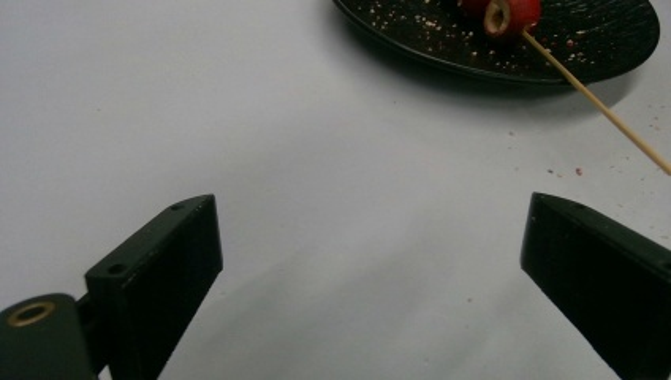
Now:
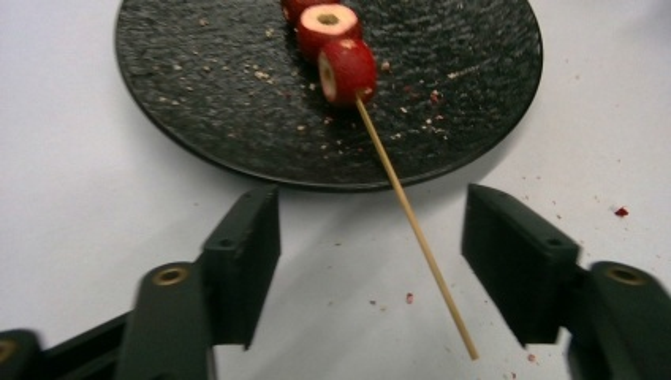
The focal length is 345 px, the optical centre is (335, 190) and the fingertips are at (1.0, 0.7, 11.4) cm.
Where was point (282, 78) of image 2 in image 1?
[445, 27]
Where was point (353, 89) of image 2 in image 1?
[524, 21]
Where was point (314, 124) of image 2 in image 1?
[480, 53]
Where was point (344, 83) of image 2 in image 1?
[518, 15]
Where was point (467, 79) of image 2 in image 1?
[593, 34]
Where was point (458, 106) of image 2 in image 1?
[593, 48]
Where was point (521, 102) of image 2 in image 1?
[649, 43]
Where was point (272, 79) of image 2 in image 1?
[438, 27]
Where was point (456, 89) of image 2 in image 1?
[586, 40]
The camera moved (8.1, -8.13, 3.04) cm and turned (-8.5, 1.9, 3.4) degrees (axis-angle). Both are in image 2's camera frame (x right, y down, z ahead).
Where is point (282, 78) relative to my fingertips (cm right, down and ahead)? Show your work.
Same point in image 1: (445, 27)
Lens distortion: small
With the camera's turn undone = (445, 27) rotated by (8.5, -1.9, -3.4) degrees = (429, -45)
Parallax in x = 429 - 282 = 147 px
Pixels from centre = 429 - 335 = 94 px
Depth = (focal length * move right - pixels from centre * move ahead) / parallax = (345 * 8.1 - 94 * 3.04) / 147 = (2794.5 - 285.76) / 147 = 2508.74 / 147 = 17.1 cm
Right of the camera = (x - centre x) * depth / focal length = (282 - 335) * 17.1 / 345 = -2.6 cm
Down from the camera = (y - centre y) * depth / focal length = (78 - 190) * 17.1 / 345 = -5.6 cm
From the fingertips = (right, down, depth) - fingertips = (-2.6, -5.6, 17.1) - (1.0, 0.7, 11.4) = (-3.6, -6.3, 5.7) cm
Is that point where the fingertips would close? no
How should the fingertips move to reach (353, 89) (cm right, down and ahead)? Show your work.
Same point in image 1: (524, 21)
Lens distortion: small
With the camera's turn undone = (524, 21) rotated by (8.5, -1.9, -3.4) degrees = (513, -56)
Parallax in x = 513 - 353 = 160 px
Pixels from centre = 513 - 335 = 178 px
Depth = (focal length * move right - pixels from centre * move ahead) / parallax = (345 * 8.1 - 178 * 3.04) / 160 = (2794.5 - 541.12) / 160 = 2253.38 / 160 = 14.1 cm
Right of the camera = (x - centre x) * depth / focal length = (353 - 335) * 14.1 / 345 = 0.7 cm
Down from the camera = (y - centre y) * depth / focal length = (89 - 190) * 14.1 / 345 = -4.1 cm
From the fingertips = (right, down, depth) - fingertips = (0.7, -4.1, 14.1) - (1.0, 0.7, 11.4) = (-0.3, -4.8, 2.7) cm
Is that point where the fingertips would close? no
